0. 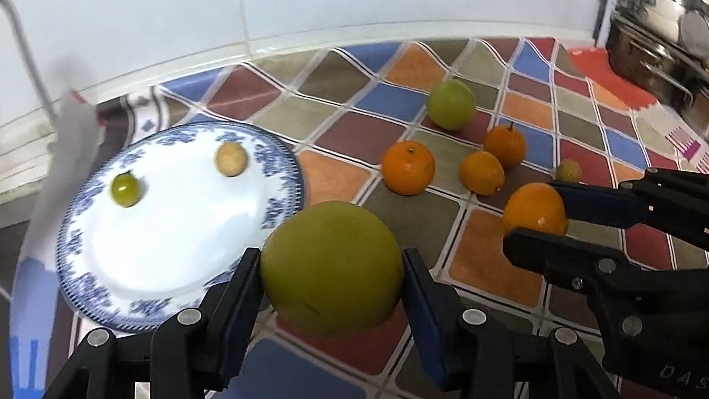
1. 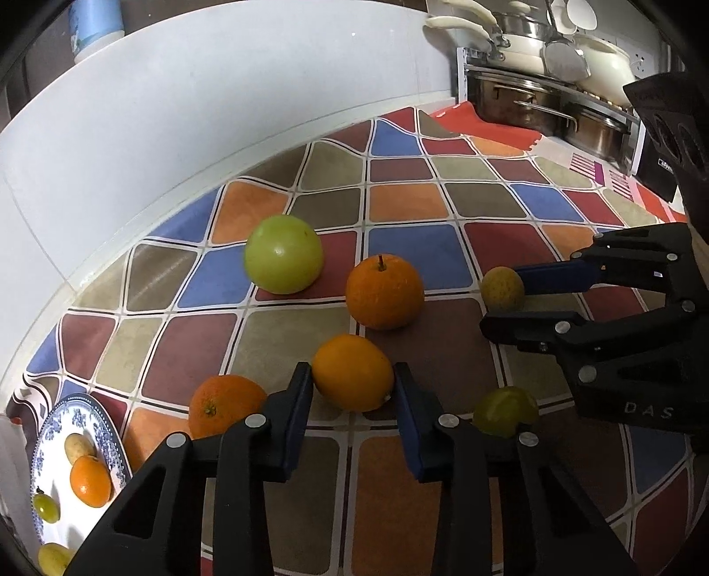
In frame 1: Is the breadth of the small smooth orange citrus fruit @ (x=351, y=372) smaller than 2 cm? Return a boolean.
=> False
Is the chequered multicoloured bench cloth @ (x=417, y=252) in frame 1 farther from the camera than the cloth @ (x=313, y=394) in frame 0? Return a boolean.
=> True
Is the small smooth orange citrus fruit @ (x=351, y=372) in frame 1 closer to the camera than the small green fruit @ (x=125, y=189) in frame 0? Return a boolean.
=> True
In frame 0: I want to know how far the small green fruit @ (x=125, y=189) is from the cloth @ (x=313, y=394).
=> 21.2 cm.
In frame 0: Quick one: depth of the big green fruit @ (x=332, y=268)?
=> 9.8 cm.
